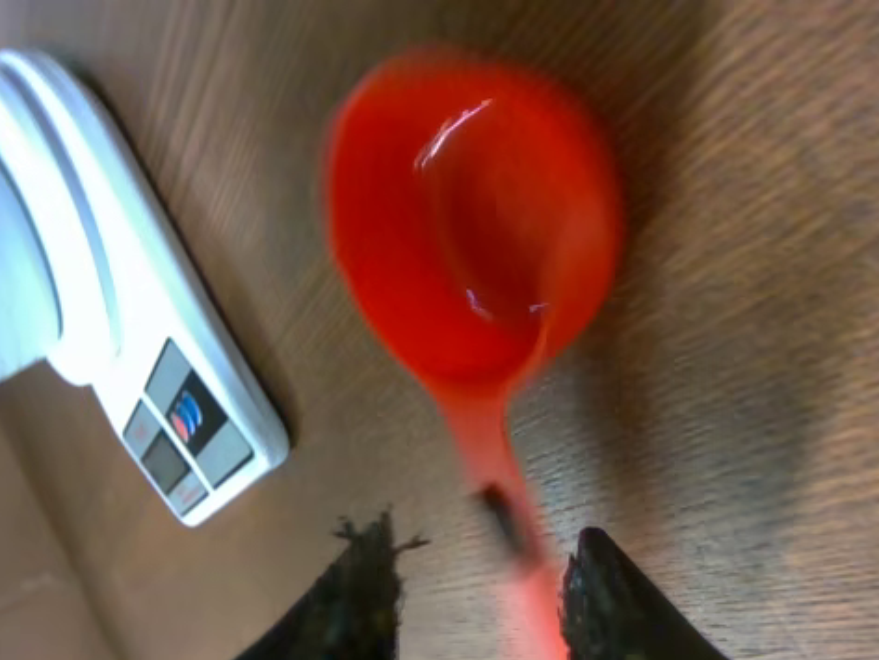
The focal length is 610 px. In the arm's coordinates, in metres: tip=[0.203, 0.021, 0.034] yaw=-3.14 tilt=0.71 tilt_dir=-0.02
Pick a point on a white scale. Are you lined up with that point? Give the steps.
White scale: pixel (47, 272)
Spot straight below the gripper: (634, 434)
Offset right in the picture ~ -0.239 m
Offset up in the picture ~ -0.005 m, after correcting for the viewing angle (in raw pixels, the point is above the landing spot)
Picture right, in the arm's axes = (cos(yaw), sin(yaw)) = (cos(-3.14), sin(-3.14)) = (-1.000, -0.002)
Picture up, in the arm's axes = (-sin(yaw), cos(yaw)) = (0.002, -1.000)
Move = offset right * picture right + offset up * picture up = -0.239 * (-1.000, -0.002) + (-0.005) * (0.002, -1.000) = (0.239, 0.005) m
Target = tip + move = (0.203, 0.021) + (0.239, 0.005) = (0.442, 0.026) m
Length of the move = sqrt(0.239**2 + 0.005**2) = 0.239 m
Lined up (within 0.02 m)? 0.239 >= 0.02, so no
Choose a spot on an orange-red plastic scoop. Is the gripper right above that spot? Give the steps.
Orange-red plastic scoop: pixel (478, 220)
Spot straight below the gripper: (634, 434)
Offset right in the picture ~ -0.035 m
Offset up in the picture ~ 0.041 m
Picture right, in the arm's axes = (cos(yaw), sin(yaw)) = (cos(-3.14), sin(-3.14)) = (-1.000, -0.002)
Picture up, in the arm's axes = (-sin(yaw), cos(yaw)) = (0.002, -1.000)
Move = offset right * picture right + offset up * picture up = -0.035 * (-1.000, -0.002) + 0.041 * (0.002, -1.000) = (0.035, -0.041) m
Target = tip + move = (0.203, 0.021) + (0.035, -0.041) = (0.238, -0.020) m
Length of the move = sqrt(0.035**2 + (-0.041)**2) = 0.054 m
Lined up (within 0.02 m)? 0.054 >= 0.02, so no
